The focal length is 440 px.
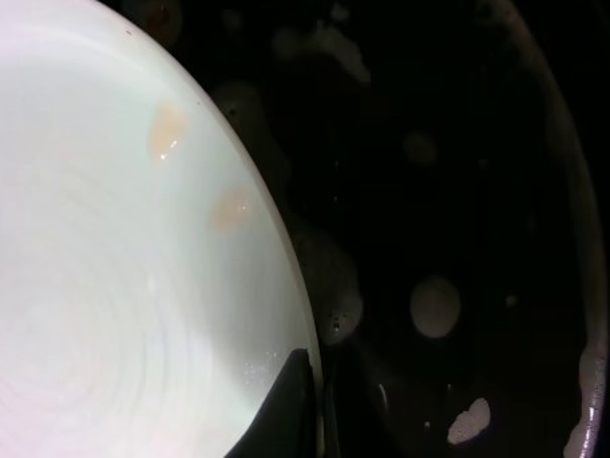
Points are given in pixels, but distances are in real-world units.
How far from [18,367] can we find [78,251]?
0.155ft

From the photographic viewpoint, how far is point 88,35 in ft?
0.415

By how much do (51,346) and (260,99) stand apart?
0.103 m

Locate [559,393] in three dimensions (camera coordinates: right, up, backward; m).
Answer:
(0.069, -0.045, -0.116)

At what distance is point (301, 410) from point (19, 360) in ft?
0.398

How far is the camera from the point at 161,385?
5.29 inches

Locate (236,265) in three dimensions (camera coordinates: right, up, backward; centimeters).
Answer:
(-1.9, -1.0, -12.4)

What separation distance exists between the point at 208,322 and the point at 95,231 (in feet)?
0.145

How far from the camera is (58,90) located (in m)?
0.130

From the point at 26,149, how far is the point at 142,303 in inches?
2.36

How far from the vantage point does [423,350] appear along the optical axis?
12.1cm

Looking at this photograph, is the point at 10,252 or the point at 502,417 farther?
the point at 10,252

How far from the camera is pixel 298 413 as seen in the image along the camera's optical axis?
0.068 m

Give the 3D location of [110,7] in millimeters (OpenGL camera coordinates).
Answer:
(-56, 64, -125)

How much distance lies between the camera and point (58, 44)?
12.8 cm

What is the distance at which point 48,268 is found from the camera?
0.452ft

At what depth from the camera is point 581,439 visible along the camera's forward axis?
0.382 ft

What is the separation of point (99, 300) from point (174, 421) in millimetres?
44

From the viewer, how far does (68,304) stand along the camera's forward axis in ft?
0.453
